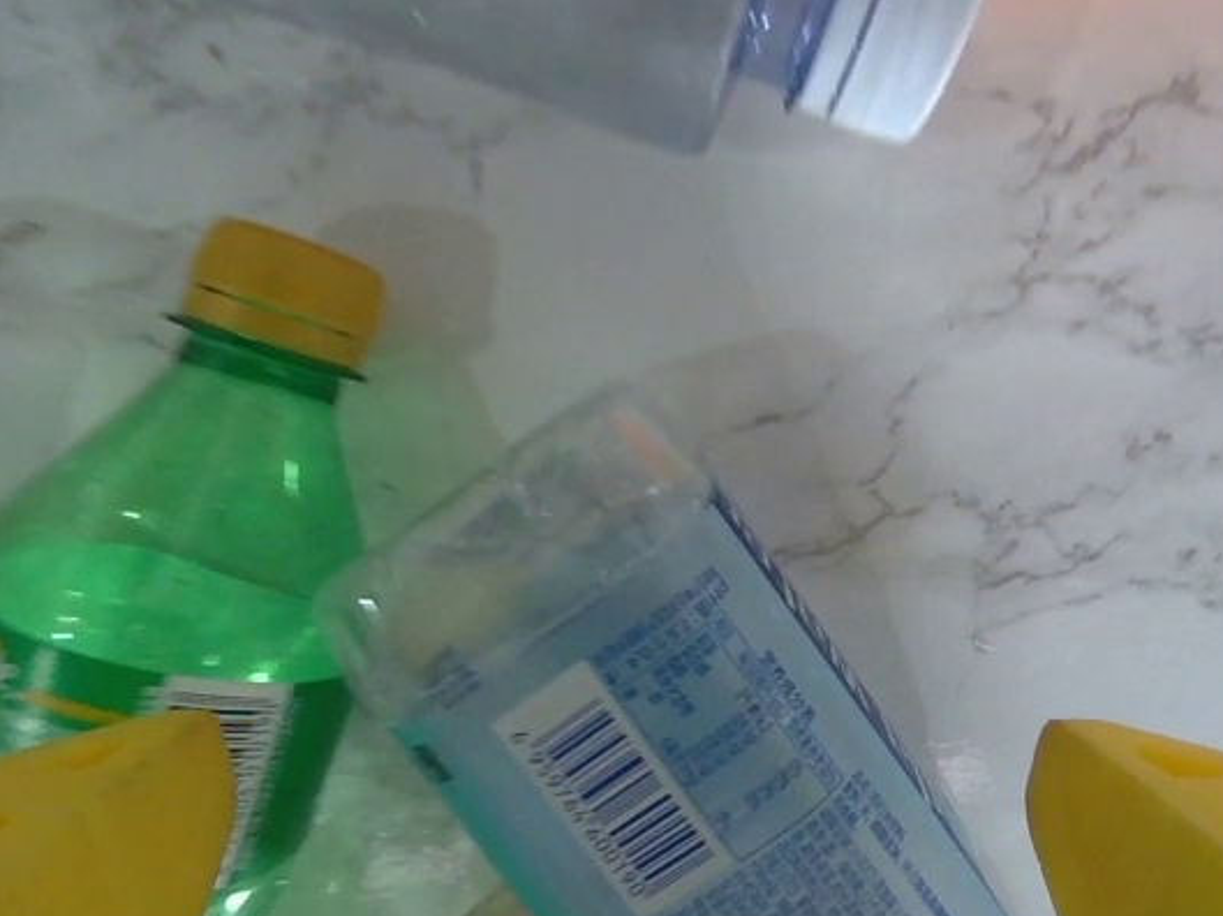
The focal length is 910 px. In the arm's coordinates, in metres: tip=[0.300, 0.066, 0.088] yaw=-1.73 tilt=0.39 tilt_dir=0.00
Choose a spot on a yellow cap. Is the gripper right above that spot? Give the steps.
Yellow cap: pixel (264, 283)
Spot straight below the gripper: (643, 697)
Offset right in the picture ≈ -0.060 m
Offset up in the picture ≈ 0.054 m
Picture right, in the arm's axes = (cos(yaw), sin(yaw)) = (cos(-1.73), sin(-1.73)) = (-0.159, -0.987)
Picture up, in the arm's axes = (-sin(yaw), cos(yaw)) = (0.987, -0.159)
Move = offset right * picture right + offset up * picture up = -0.060 * (-0.159, -0.987) + 0.054 * (0.987, -0.159) = (0.063, 0.051) m
Goal = tip + move = (0.300, 0.066) + (0.063, 0.051) = (0.363, 0.117) m
Distance to move = sqrt(0.063^2 + 0.051^2) = 0.081 m
Lined up (within 0.02 m)? 0.081 >= 0.02, so no
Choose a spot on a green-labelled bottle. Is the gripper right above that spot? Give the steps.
Green-labelled bottle: pixel (146, 577)
Spot straight below the gripper: (643, 697)
Offset right in the picture ≈ -0.070 m
Offset up in the picture ≈ 0.012 m
Picture right, in the arm's axes = (cos(yaw), sin(yaw)) = (cos(-1.73), sin(-1.73)) = (-0.159, -0.987)
Picture up, in the arm's axes = (-sin(yaw), cos(yaw)) = (0.987, -0.159)
Move = offset right * picture right + offset up * picture up = -0.070 * (-0.159, -0.987) + 0.012 * (0.987, -0.159) = (0.023, 0.067) m
Goal = tip + move = (0.300, 0.066) + (0.023, 0.067) = (0.323, 0.133) m
Distance to move = sqrt(0.023^2 + 0.067^2) = 0.071 m
Lined up (within 0.02 m)? 0.071 >= 0.02, so no
